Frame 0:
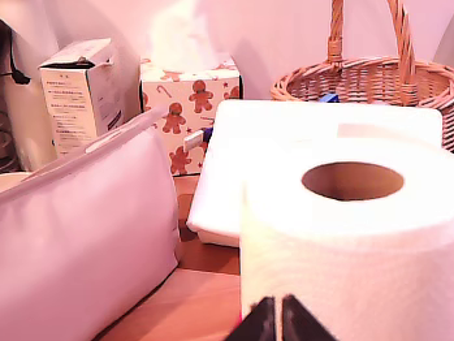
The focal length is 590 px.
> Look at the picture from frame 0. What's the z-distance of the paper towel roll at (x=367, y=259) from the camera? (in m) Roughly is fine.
approximately 0.21m
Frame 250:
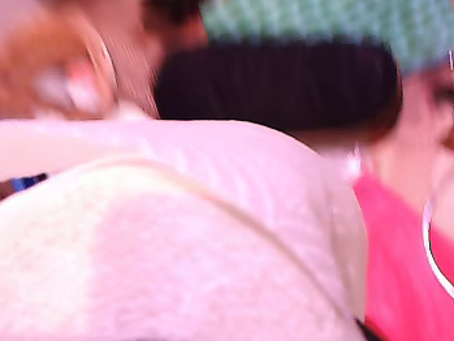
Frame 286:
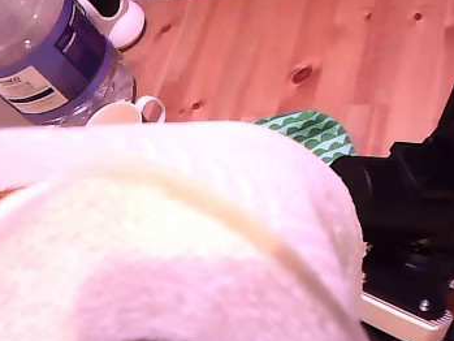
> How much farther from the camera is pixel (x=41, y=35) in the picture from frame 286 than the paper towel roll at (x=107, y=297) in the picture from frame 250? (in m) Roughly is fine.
0.60m
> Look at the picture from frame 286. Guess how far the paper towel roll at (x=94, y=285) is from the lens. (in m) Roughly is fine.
approximately 0.09m
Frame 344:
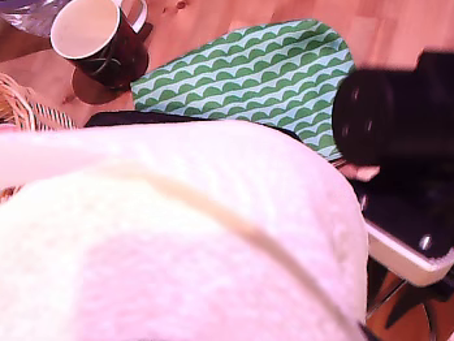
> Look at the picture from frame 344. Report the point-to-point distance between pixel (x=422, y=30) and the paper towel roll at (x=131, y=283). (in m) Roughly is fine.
approximately 0.56m
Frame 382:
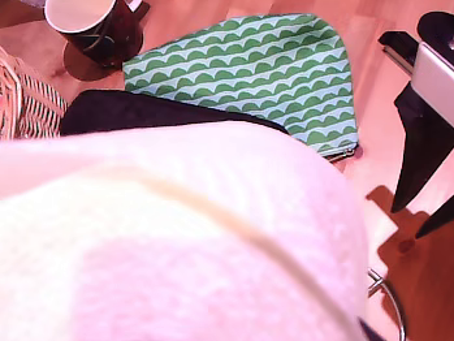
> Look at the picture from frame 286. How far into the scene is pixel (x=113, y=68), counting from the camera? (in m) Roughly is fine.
approximately 0.79m
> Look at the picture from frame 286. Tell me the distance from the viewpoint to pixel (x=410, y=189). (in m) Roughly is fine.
approximately 0.39m
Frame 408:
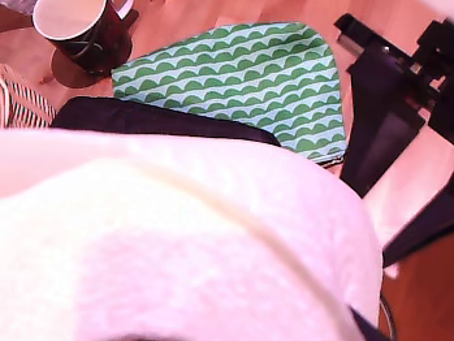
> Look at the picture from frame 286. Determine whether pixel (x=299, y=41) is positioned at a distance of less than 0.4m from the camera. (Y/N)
N
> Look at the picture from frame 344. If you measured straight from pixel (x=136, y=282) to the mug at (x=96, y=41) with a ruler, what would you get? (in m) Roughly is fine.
approximately 0.60m
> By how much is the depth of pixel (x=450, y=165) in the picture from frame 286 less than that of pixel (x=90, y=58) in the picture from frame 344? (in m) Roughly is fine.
0.23m
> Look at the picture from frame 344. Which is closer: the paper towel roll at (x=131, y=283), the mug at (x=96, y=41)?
the paper towel roll
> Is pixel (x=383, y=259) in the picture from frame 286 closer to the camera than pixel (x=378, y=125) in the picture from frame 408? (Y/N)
N
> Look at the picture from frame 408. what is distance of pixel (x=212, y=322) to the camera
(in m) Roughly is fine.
approximately 0.10m
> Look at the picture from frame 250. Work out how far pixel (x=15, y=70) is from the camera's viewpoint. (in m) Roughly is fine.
approximately 0.64m
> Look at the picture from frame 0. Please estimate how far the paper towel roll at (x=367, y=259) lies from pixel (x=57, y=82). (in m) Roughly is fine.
approximately 0.50m
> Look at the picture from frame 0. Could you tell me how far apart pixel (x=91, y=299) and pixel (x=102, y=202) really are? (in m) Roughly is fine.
approximately 0.07m
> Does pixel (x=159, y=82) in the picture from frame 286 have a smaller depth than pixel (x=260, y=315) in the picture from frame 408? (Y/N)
N
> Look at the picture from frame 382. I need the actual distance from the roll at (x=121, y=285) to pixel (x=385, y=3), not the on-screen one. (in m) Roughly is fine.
approximately 0.58m
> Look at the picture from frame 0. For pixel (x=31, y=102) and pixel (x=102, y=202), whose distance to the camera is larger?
pixel (x=31, y=102)
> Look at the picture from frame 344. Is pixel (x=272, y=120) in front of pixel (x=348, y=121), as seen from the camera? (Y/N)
N
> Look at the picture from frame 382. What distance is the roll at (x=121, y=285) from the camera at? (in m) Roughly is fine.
approximately 0.09m
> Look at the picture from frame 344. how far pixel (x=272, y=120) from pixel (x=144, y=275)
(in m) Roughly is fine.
approximately 0.50m
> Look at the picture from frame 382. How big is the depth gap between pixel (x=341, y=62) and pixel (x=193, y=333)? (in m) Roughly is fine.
approximately 0.48m
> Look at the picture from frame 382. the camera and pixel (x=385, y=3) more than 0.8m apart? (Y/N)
N
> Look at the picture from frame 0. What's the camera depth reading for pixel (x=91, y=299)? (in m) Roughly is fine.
approximately 0.43m
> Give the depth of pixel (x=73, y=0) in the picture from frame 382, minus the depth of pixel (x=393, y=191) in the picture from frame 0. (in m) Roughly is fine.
0.40m
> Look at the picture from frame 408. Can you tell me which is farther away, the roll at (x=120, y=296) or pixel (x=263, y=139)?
pixel (x=263, y=139)
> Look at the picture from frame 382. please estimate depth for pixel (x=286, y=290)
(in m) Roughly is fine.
approximately 0.09m
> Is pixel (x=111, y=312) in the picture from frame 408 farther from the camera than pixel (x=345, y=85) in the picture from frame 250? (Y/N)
N
